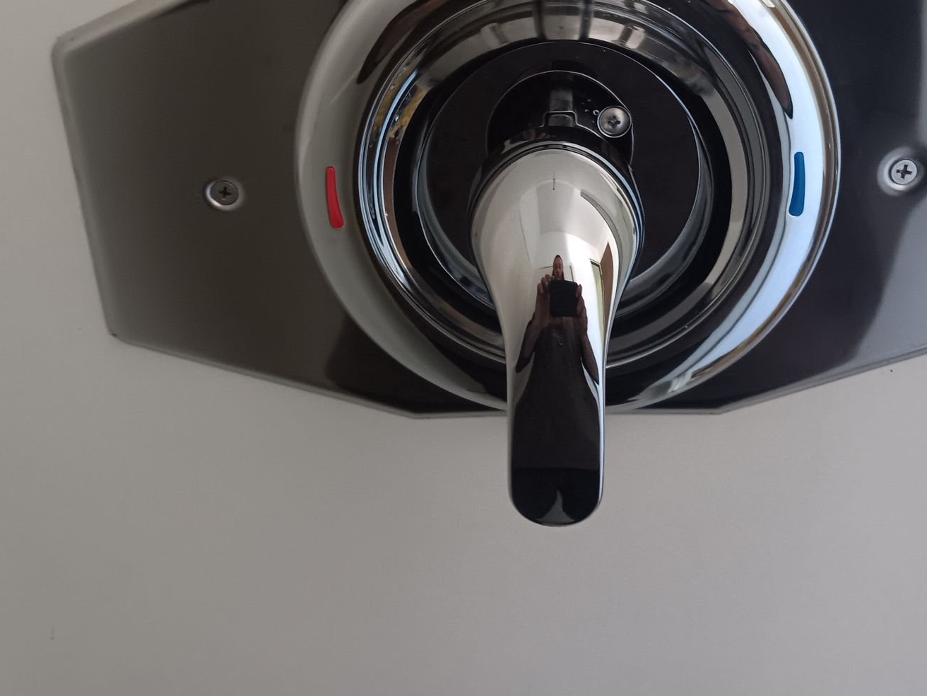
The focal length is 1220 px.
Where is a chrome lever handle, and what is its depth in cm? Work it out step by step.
Pixel: (554, 317)
Edges: (554, 146), (557, 523)
Span in pixels = √((557 - 554)² + (523 - 146)²) = 377 px
True span ≈ 10.7 cm
Depth = focal length · true span / span in pixels = 1220 · 10.7 / 377 = 34.6 cm
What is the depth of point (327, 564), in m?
0.460
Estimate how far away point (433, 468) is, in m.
0.446
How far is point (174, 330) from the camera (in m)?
0.431
